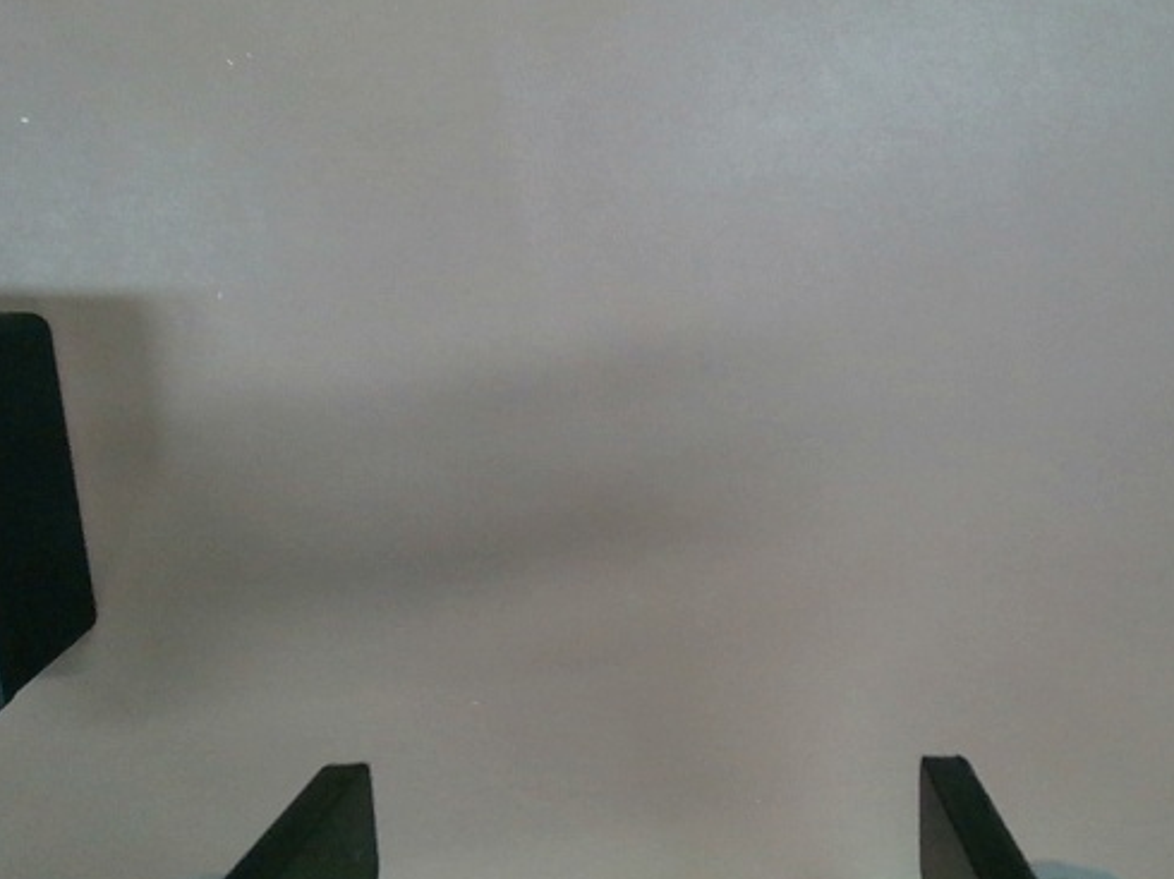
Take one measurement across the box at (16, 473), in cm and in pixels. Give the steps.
Real size ≈ 23.3 cm
Opposite edges: (16, 312), (16, 693)
Size in the image = 693 - 312 = 381 px
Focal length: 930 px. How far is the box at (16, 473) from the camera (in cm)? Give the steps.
Distance from the camera = focal length * real size / size in the image = 930 * 23.3 / 381 = 56.9 cm
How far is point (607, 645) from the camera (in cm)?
64.7
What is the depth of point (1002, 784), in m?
0.67
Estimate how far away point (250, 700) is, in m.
0.67
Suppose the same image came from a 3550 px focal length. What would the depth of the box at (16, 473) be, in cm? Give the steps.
Distance from the camera = focal length * real size / size in the image = 3550 * 23.3 / 381 = 217.1 cm
